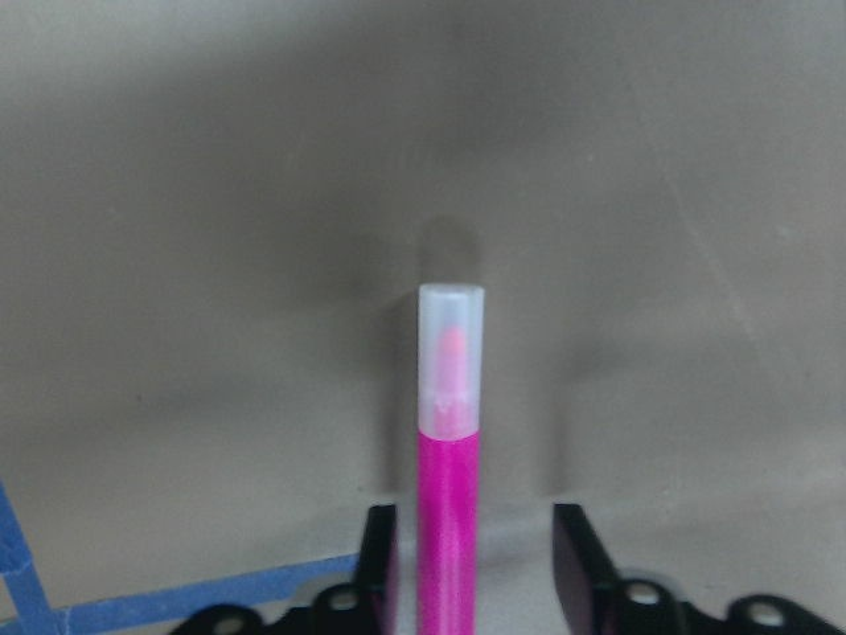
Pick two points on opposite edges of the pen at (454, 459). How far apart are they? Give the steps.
True span: about 1.5 cm
Edge pixels: (419, 459), (478, 460)
Span in the image = sqrt((478 - 419)^2 + (460 - 459)^2) = 59 px
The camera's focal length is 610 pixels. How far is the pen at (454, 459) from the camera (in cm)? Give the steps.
Distance = focal length * true span / span in the image = 610 * 1.5 / 59 = 15.5 cm
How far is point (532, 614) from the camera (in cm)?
17.5
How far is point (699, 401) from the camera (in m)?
0.160
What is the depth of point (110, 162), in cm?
14.9
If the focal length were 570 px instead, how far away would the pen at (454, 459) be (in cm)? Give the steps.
Distance = focal length * true span / span in the image = 570 * 1.5 / 59 = 14.5 cm
